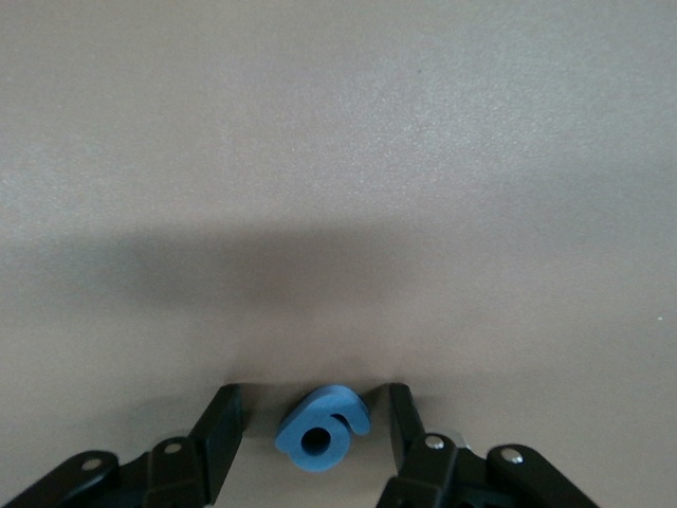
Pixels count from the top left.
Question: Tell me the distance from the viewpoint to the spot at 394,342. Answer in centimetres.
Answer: Roughly 14.9 centimetres

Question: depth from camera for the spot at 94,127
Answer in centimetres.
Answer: Roughly 14.0 centimetres

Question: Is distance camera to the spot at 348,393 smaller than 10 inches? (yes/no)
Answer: Yes

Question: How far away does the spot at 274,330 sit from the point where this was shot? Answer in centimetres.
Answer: Roughly 14.9 centimetres

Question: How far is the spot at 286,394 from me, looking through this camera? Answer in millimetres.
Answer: Roughly 152 millimetres

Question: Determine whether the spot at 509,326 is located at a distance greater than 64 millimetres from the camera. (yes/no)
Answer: Yes

